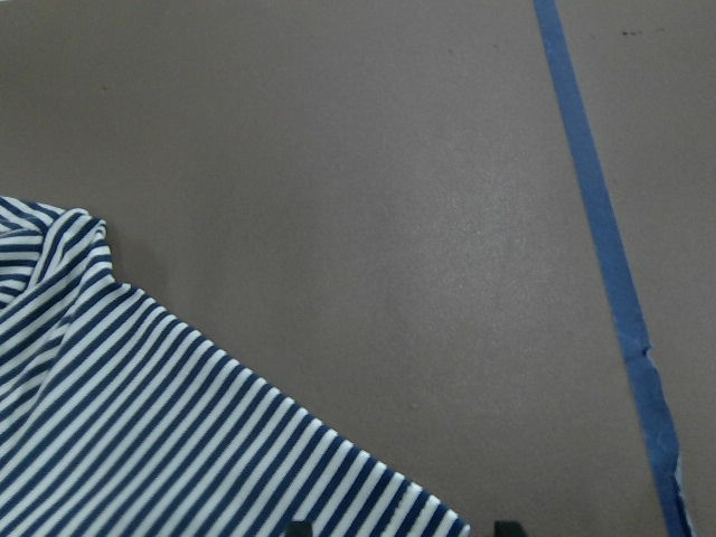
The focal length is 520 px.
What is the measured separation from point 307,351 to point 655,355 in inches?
4.67

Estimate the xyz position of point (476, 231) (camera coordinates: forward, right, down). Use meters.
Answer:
(0.200, 0.045, -0.014)

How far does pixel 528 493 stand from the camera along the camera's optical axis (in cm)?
15.9

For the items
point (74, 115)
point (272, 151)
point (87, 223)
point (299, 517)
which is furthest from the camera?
point (74, 115)

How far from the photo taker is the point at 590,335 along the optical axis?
0.585ft

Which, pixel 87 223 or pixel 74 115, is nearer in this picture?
pixel 87 223

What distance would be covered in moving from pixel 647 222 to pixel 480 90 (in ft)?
0.297

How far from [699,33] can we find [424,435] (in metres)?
0.221

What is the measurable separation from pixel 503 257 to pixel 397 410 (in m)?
0.069

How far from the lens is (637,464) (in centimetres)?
15.9

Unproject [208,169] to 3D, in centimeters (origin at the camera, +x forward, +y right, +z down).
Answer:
(22.7, -6.6, -4.3)

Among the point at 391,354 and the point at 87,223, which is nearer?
the point at 391,354

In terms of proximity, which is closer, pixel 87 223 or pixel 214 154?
pixel 87 223

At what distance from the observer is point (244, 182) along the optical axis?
0.222 meters

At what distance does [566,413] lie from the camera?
0.168m

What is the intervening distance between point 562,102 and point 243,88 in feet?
0.478

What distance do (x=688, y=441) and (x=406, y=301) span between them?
9.9 cm

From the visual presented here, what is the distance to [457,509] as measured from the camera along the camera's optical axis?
158mm

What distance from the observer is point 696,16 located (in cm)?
24.0

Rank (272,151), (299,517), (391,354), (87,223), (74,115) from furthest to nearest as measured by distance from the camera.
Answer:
(74,115) > (272,151) > (87,223) > (391,354) > (299,517)

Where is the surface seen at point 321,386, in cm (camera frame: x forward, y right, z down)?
(18.0, -1.3, 4.2)

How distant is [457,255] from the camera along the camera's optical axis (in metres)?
0.197

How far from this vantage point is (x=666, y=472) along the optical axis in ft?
0.516
